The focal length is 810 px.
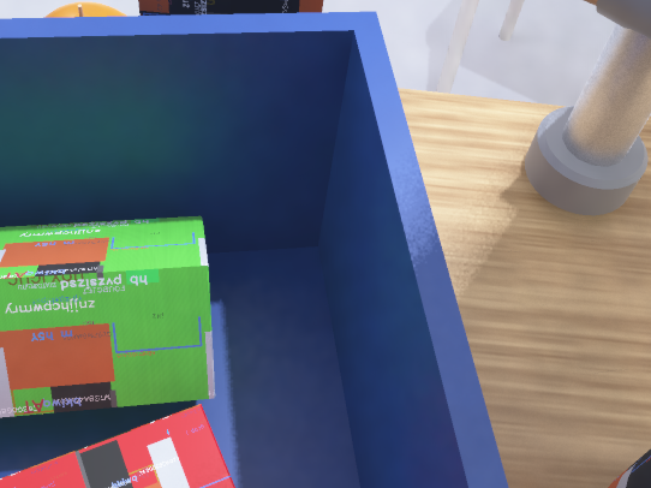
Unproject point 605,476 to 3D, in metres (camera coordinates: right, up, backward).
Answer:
(0.150, -0.124, -0.434)

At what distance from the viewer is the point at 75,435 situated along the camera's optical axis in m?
0.413

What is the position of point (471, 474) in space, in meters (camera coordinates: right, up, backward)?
(0.045, -0.071, -0.249)

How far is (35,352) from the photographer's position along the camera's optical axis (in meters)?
0.368

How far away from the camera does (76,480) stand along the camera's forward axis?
32.2cm

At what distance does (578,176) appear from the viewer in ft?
1.684

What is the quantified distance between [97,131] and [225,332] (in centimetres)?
13.5

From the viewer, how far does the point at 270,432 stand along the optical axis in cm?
42.6

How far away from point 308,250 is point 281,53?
15.7 centimetres

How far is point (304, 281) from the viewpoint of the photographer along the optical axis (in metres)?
0.483

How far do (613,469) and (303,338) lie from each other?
0.597 feet

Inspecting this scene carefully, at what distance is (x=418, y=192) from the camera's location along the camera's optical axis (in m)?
0.313

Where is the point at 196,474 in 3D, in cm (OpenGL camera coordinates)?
(-5.3, -9.4, -32.9)

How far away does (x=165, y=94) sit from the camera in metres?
0.378

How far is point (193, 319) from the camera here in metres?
0.376
